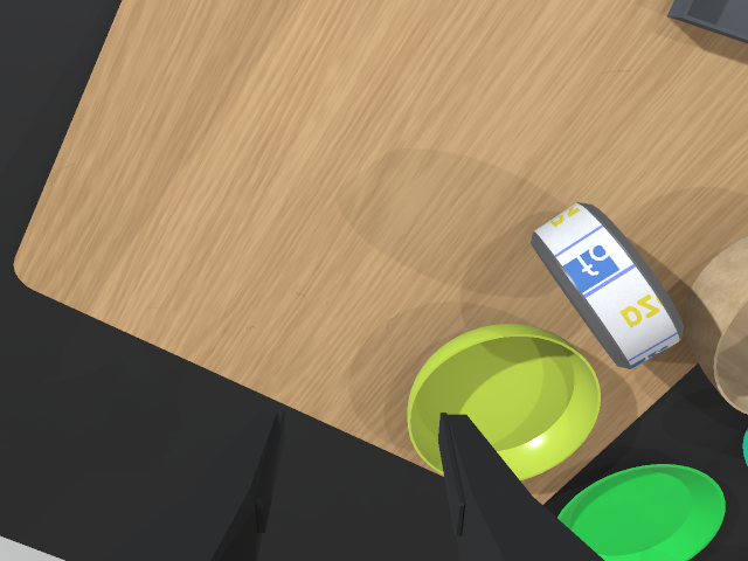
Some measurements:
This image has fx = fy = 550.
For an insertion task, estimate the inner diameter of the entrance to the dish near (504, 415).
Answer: 11.8 cm
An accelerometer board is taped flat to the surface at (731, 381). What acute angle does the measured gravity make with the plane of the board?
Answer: 12°
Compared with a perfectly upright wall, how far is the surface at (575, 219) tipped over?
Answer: 0°
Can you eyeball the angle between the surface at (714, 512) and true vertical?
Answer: 57°
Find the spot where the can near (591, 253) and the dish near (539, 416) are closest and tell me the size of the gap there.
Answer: 1.5 cm
